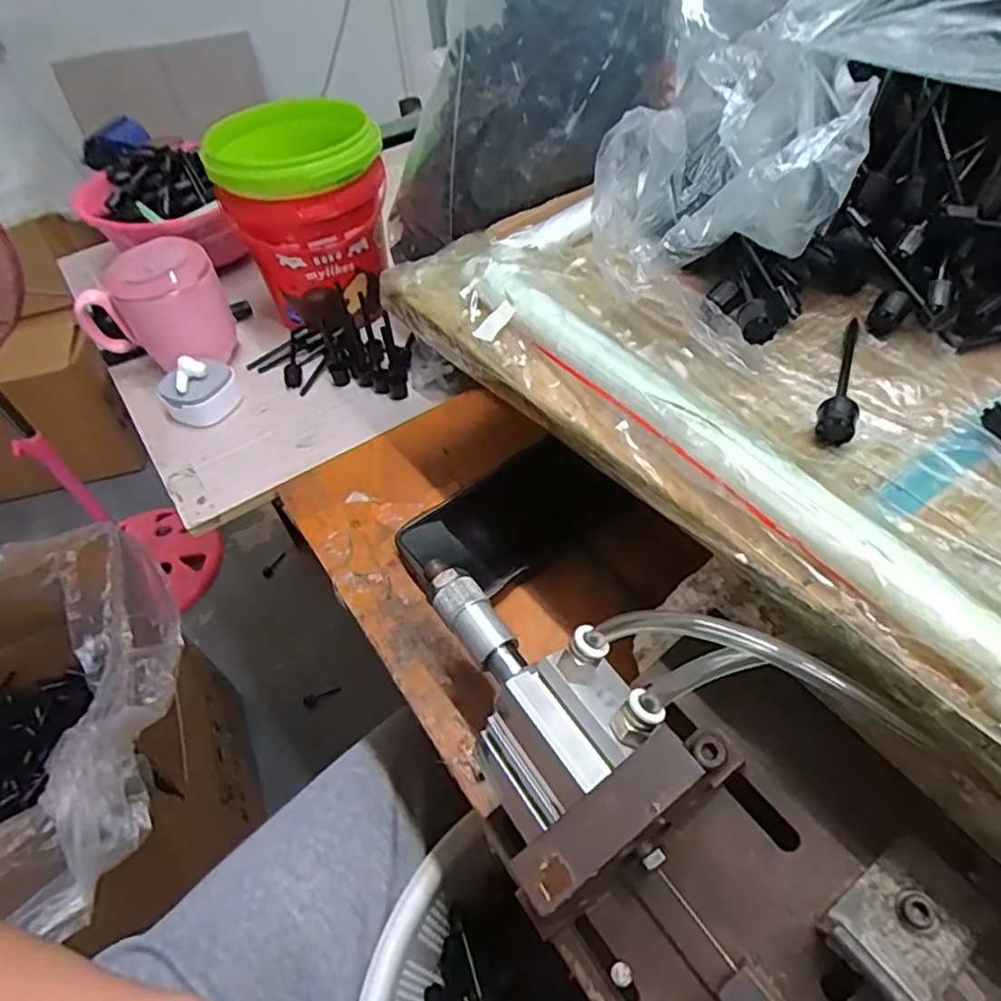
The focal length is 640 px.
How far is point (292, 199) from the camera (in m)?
0.49
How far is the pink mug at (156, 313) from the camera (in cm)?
52.5
